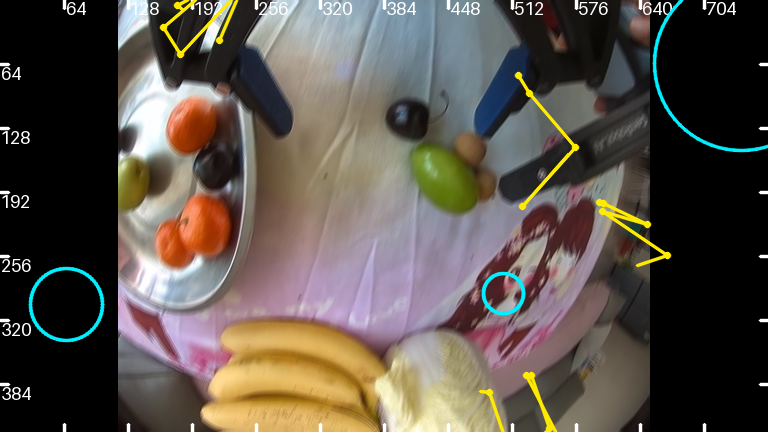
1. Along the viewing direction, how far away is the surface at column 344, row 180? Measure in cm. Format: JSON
{"result_cm": 13.8}
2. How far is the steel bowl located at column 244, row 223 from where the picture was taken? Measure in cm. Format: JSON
{"result_cm": 10.3}
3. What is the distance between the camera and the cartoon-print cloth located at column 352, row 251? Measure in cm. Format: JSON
{"result_cm": 15.8}
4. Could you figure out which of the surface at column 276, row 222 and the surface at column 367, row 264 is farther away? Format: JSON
{"result": "surface at column 367, row 264"}
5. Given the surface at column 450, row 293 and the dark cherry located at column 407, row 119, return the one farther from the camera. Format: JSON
{"result": "surface at column 450, row 293"}
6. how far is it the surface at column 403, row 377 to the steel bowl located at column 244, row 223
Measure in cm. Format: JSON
{"result_cm": 14.9}
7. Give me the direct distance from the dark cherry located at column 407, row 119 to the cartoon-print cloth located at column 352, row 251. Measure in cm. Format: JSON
{"result_cm": 9.8}
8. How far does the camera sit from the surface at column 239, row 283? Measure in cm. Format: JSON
{"result_cm": 14.1}
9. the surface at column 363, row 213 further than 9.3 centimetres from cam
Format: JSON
{"result": true}
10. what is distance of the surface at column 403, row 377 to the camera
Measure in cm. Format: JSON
{"result_cm": 13.0}
